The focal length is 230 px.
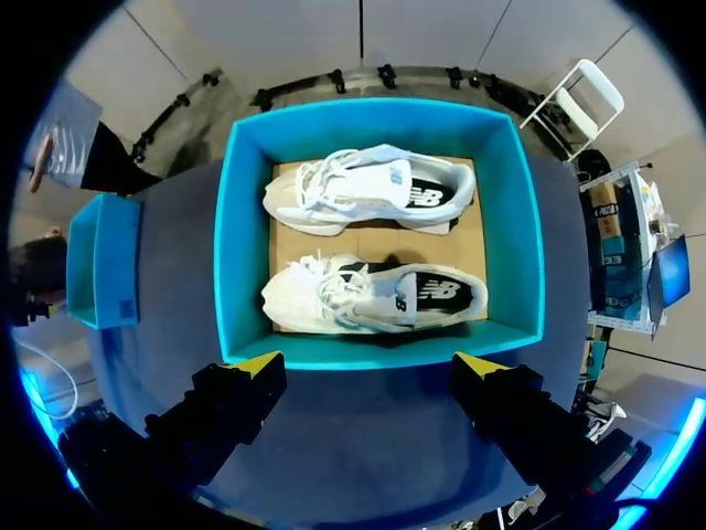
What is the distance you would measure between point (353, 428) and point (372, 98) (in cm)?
50.2

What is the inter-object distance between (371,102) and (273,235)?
0.811 feet

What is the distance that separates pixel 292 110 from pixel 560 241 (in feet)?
1.732

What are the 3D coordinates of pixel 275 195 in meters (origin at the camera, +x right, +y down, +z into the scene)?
(-0.126, -0.102, 0.285)

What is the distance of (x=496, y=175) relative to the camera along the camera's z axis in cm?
28.7

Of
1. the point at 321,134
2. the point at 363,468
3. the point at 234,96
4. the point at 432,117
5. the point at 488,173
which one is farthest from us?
the point at 234,96

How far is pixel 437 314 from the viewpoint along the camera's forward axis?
0.962 feet

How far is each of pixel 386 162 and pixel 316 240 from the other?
6.26 inches

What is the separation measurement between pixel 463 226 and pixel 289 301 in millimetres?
288

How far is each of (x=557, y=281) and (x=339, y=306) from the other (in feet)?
1.402

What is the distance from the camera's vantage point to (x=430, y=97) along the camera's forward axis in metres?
1.182

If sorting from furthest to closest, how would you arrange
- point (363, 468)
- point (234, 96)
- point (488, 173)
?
point (234, 96), point (363, 468), point (488, 173)

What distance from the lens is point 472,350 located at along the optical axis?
0.214m

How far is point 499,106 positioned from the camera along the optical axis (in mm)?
1193

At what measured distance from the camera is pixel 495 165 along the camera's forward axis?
0.284 meters

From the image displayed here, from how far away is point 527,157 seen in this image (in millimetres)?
365

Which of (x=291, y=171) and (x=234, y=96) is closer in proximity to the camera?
(x=291, y=171)

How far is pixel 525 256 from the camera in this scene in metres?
0.244

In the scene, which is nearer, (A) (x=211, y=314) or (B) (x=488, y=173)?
(B) (x=488, y=173)

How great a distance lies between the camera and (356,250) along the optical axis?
1.150 ft

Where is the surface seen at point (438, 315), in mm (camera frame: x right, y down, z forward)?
(91, 56, 288)

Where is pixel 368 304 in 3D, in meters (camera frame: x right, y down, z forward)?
(0.000, 0.035, 0.252)

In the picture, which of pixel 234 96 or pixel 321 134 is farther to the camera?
pixel 234 96
